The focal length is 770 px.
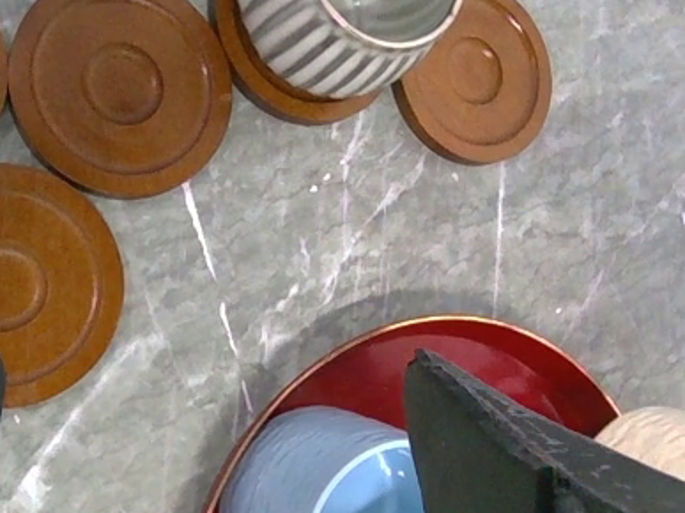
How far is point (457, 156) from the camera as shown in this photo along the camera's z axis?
0.453 meters

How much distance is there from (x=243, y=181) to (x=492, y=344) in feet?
0.565

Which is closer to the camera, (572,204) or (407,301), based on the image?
(407,301)

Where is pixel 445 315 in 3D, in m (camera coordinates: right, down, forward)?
(0.052, 0.031, 0.415)

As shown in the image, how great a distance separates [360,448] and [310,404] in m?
0.085

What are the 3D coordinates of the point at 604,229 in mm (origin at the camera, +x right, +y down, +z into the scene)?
(164, -17, 516)

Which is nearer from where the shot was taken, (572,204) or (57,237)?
(57,237)

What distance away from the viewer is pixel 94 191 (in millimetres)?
348

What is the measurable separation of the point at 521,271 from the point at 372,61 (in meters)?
0.188

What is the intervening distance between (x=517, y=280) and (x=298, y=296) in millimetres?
147

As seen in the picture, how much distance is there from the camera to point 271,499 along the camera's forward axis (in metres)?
0.328

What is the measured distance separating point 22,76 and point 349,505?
260 millimetres

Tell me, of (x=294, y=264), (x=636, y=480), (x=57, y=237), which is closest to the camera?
(x=636, y=480)

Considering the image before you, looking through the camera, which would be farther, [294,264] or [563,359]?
[563,359]

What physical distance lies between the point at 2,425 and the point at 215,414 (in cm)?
10.2

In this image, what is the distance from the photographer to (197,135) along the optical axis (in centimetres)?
37.5

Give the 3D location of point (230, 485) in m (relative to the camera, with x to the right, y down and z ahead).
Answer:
(-0.054, 0.109, 0.357)

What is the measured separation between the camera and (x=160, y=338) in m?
0.366

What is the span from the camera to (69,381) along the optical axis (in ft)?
1.091

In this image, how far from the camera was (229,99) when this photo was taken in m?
0.383

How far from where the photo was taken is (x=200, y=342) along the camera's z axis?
37.6cm

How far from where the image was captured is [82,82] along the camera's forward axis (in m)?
0.348

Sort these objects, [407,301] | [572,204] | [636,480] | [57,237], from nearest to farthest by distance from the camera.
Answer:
[636,480], [57,237], [407,301], [572,204]
